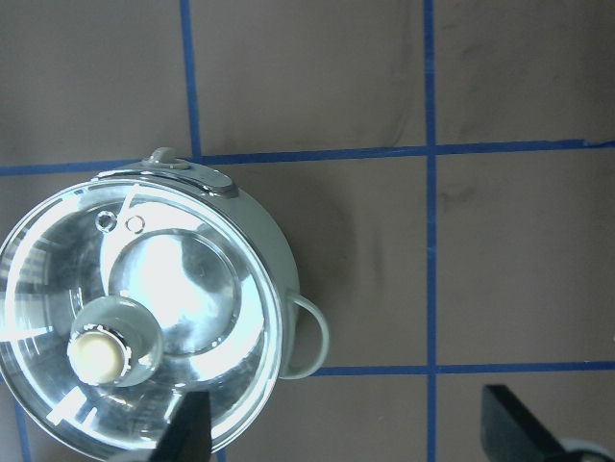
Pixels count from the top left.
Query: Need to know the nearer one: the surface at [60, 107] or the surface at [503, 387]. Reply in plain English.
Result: Pretty sure it's the surface at [503, 387].
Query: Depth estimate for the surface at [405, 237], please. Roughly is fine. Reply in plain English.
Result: 47 centimeters or so.
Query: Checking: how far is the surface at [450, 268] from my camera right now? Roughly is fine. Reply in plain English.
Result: The camera is 47 centimeters from the surface at [450, 268].
